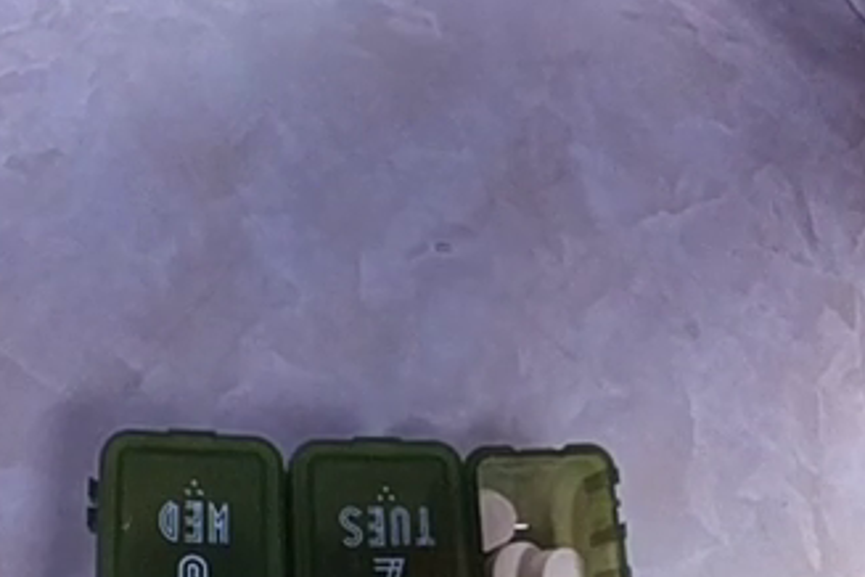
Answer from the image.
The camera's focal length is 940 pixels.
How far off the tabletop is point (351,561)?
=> around 2.6 centimetres
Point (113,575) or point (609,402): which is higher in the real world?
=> point (113,575)
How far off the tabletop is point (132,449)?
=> around 2.7 centimetres
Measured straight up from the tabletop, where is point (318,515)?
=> around 2.6 centimetres
